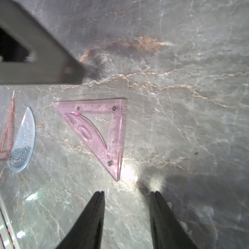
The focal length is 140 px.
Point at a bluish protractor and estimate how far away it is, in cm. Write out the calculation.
Pixel: (23, 142)
Edge pixels: (14, 172), (33, 115)
Size in the image = √((33 - 14)² + (172 - 115)²) = 60 px
Actual size ≈ 9.6 cm
Distance = focal length × actual size / size in the image = 140 × 9.6 / 60 = 22.4 cm
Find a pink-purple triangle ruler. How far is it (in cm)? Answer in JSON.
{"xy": [110, 129], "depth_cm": 13.4}
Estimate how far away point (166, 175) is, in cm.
10.4
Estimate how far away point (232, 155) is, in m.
0.09
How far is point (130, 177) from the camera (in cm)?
11.9
